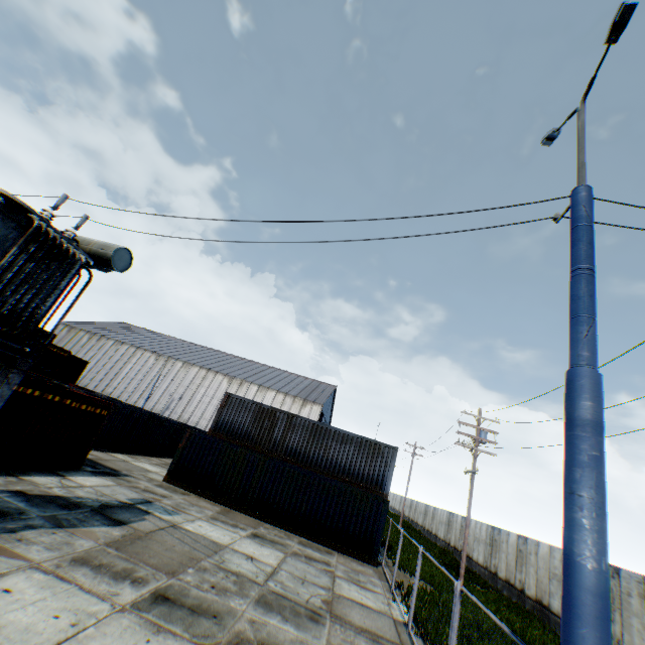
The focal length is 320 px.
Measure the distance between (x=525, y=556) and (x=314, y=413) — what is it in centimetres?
2991

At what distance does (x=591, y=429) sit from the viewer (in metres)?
3.01

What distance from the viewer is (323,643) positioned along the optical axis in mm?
7207

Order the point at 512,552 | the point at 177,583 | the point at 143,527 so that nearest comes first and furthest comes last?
the point at 177,583 → the point at 143,527 → the point at 512,552

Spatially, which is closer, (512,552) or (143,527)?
(143,527)

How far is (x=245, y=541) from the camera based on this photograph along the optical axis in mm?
12523

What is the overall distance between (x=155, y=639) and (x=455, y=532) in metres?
33.6

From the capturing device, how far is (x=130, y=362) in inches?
2012

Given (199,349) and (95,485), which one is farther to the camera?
(199,349)

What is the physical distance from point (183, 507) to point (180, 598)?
8220mm

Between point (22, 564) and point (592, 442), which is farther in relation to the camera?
point (22, 564)

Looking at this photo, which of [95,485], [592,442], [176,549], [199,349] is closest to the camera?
[592,442]

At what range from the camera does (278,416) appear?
21.8m

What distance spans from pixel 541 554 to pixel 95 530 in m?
21.7

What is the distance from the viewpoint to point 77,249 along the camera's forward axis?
8.58 meters

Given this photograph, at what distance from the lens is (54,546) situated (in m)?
7.29

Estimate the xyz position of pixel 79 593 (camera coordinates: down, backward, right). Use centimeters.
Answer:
(502, -598, -451)

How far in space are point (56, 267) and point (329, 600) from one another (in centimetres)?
1215

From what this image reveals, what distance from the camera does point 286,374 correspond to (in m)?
58.9

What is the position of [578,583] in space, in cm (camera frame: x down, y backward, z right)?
(208, -258, 205)

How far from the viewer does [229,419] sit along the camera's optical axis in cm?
2188

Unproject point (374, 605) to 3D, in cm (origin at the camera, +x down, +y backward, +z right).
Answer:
(932, -1063, 171)

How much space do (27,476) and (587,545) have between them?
15.5m
